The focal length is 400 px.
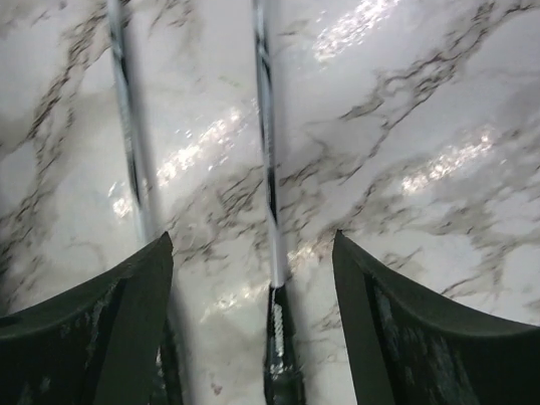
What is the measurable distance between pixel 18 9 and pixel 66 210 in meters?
0.113

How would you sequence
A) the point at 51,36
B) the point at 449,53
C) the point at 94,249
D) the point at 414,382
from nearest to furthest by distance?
the point at 414,382
the point at 449,53
the point at 51,36
the point at 94,249

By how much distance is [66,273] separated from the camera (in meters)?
0.249

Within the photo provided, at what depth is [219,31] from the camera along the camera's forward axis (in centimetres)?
19.5

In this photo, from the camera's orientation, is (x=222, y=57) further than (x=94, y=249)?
No

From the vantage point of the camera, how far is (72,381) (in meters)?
0.074

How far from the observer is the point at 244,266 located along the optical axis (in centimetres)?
22.9

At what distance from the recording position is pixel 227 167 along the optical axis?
0.214 meters

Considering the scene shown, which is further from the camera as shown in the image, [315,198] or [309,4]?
[315,198]

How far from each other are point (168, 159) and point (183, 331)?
0.108m

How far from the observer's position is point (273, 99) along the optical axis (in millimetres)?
201

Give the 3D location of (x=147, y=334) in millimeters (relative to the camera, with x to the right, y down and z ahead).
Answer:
(-37, 39, 118)

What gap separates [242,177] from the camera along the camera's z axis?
0.703ft

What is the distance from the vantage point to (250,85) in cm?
20.1

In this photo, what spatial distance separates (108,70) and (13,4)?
0.206 feet

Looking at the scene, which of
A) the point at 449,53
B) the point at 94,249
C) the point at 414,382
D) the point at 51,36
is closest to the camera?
the point at 414,382

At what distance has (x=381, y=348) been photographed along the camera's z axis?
0.292 ft

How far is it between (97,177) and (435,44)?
192mm

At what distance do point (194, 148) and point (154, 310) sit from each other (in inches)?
4.30

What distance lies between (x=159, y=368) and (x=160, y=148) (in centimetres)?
12.7

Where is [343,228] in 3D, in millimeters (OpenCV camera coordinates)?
(40, 14, 213)

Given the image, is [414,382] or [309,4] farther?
[309,4]

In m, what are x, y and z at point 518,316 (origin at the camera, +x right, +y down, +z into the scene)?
(0.134, 0.061, 0.212)
